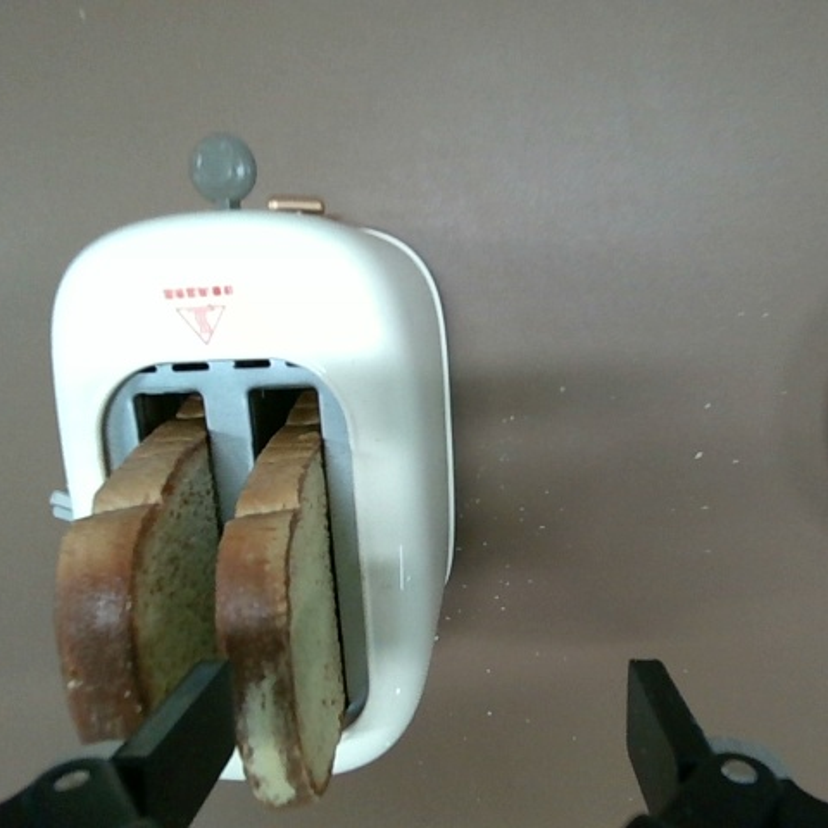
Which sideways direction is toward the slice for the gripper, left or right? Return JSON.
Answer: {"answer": "left"}
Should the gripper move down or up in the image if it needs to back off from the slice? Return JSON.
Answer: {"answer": "down"}
